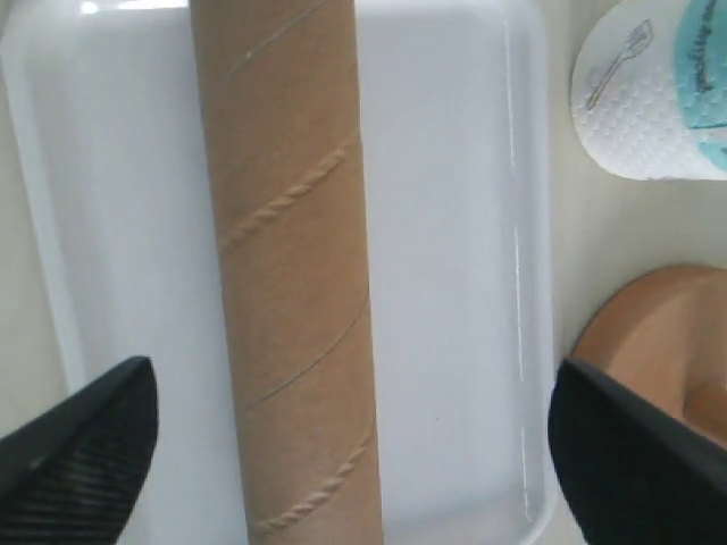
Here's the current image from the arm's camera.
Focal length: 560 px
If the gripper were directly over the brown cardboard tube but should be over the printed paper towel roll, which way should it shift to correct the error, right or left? right
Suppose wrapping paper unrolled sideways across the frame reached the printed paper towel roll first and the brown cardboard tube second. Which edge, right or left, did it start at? right
